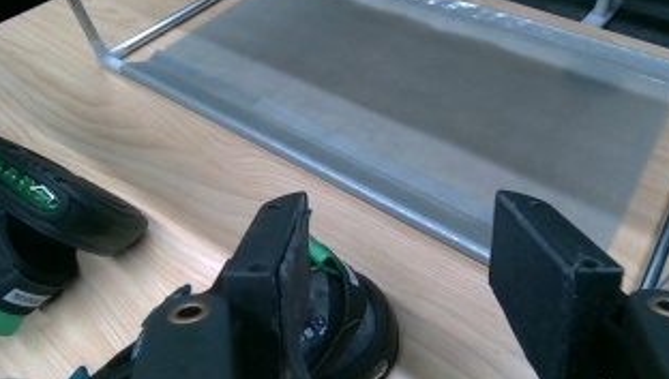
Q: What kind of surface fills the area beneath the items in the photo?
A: A light wood-grain surface
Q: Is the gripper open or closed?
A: The gripper is open, with a wide gap between its two jaws.
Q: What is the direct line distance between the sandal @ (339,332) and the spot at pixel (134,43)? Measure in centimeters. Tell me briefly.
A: About 39.7 cm, straight-line.
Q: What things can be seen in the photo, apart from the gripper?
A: Two black shoes with green details and a metal-framed rack with grey sheet material are in view.
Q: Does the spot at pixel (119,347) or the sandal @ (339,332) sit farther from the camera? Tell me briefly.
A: The spot at pixel (119,347), I'd say.
